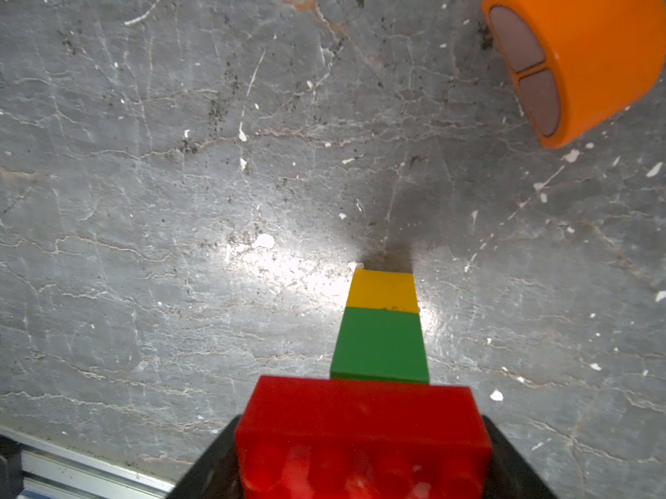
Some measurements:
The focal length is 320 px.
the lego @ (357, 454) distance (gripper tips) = 2 centimetres
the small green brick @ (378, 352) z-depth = 11 centimetres
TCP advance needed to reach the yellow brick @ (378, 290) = 6 centimetres
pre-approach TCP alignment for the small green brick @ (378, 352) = 0 centimetres to the right, 1 centimetre up
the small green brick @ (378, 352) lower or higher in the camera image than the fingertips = higher
